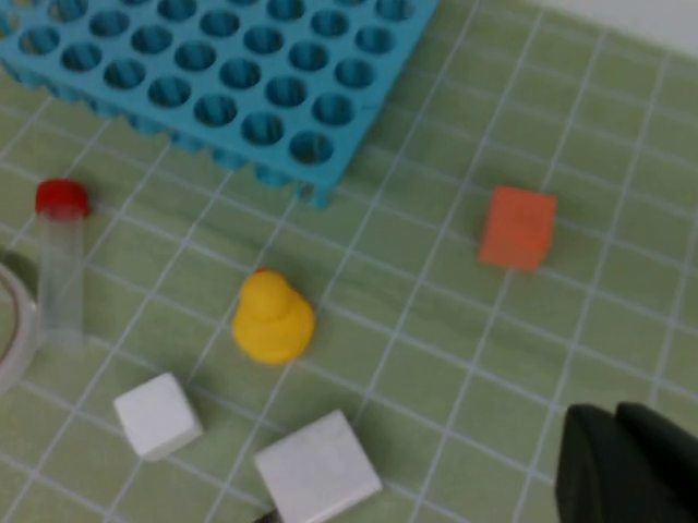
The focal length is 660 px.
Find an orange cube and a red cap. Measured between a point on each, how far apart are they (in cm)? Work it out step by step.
Orange cube: pixel (517, 240), depth ≈ 39.5 cm
Red cap: pixel (57, 195), depth ≈ 41.5 cm
Offset across the image ≈ 28.5 cm
Depth offset = 41.5 − 39.5 = 2.0 cm
Distance = √(offset across the image² + depth offset²) = √(28.5² + 2.0²) = 28.6 cm
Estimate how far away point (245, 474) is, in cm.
36.5
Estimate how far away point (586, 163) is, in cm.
46.2
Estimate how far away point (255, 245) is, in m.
0.429
